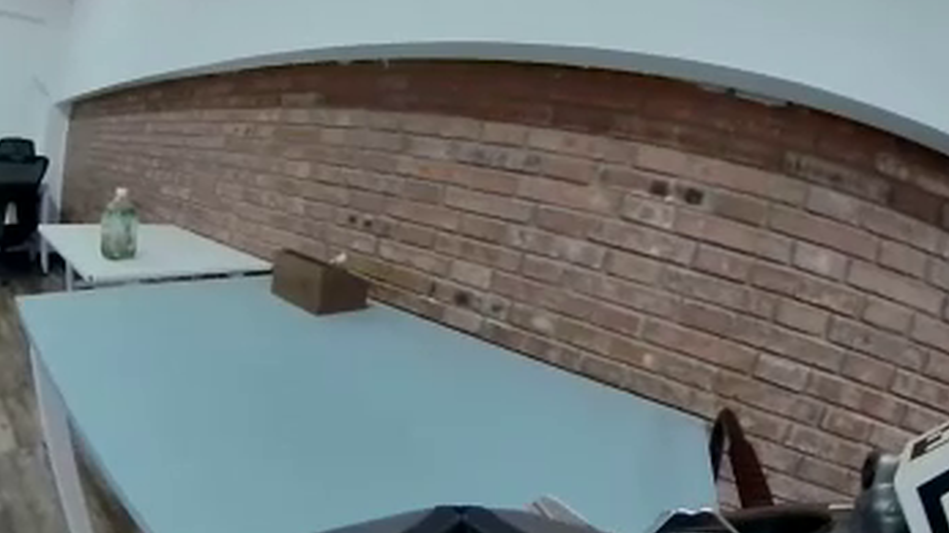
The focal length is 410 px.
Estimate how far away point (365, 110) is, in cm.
108.9
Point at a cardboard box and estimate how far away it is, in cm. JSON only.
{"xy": [313, 285], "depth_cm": 88.6}
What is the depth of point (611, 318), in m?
0.851
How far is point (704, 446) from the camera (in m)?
0.649
